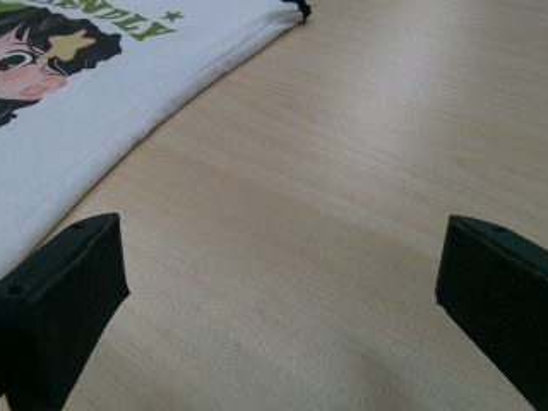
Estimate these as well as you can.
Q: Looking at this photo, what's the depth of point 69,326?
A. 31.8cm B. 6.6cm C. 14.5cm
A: B. 6.6cm
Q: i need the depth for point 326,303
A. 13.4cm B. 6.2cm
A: A. 13.4cm
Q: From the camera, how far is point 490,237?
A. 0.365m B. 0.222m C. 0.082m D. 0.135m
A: C. 0.082m
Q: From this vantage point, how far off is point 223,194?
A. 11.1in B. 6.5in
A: B. 6.5in
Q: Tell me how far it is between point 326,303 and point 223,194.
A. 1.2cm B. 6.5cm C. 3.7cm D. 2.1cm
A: B. 6.5cm
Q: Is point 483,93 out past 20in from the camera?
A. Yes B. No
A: B. No
